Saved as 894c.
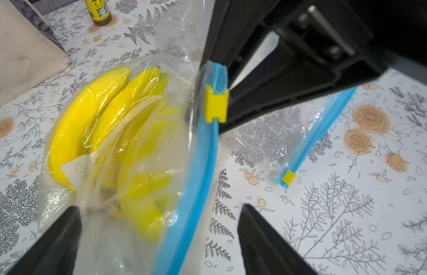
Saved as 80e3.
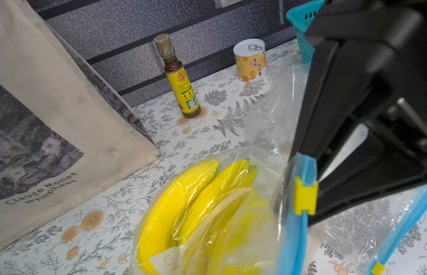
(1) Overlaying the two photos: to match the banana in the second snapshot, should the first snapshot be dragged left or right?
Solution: right
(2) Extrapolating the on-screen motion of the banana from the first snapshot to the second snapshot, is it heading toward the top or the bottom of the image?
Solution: the bottom
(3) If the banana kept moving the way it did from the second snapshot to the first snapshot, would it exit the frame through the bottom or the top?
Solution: the top
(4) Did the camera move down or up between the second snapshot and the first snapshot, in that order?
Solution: down
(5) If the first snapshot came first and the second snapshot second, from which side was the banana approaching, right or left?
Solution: left
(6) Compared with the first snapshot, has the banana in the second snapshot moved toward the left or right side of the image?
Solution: right
